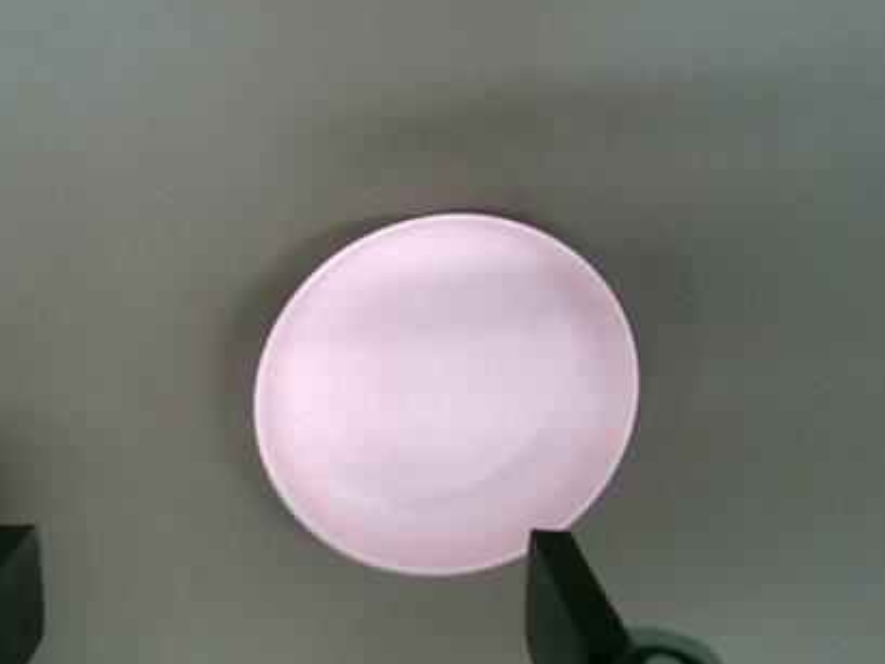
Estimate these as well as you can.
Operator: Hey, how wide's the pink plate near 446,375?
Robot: Looks like 19.8 centimeters.
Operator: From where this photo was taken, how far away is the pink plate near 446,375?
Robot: 45.2 centimeters, roughly.
